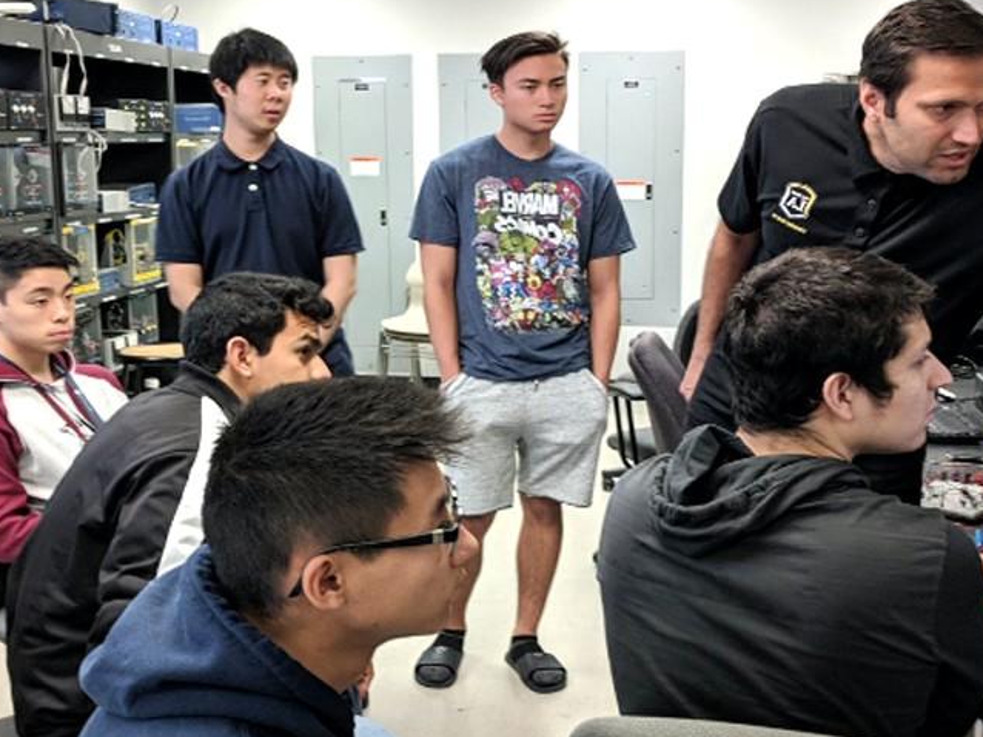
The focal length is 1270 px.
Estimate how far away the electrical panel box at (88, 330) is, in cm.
559.4
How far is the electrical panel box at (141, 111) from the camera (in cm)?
609.0
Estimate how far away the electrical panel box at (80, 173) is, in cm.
535.5
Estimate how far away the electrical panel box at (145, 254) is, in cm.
613.1
